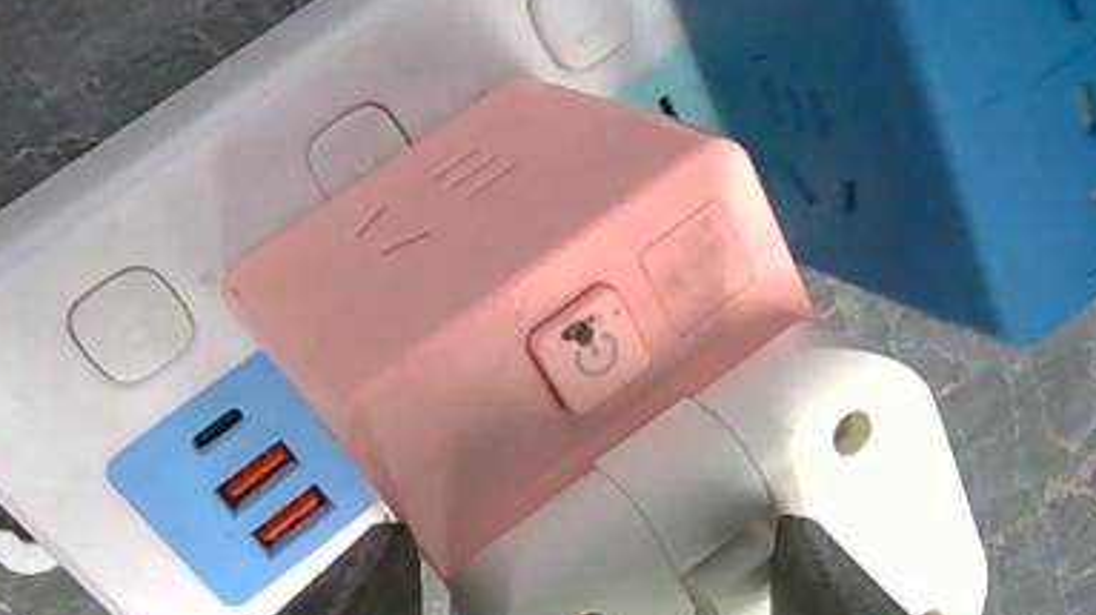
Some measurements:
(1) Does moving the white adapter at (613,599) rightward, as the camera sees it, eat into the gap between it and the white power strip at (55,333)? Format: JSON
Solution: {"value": "no"}
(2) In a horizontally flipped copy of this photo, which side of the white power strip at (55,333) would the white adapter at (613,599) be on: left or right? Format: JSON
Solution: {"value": "left"}
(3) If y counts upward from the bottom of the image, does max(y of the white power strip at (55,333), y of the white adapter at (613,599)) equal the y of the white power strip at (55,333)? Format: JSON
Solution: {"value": "yes"}
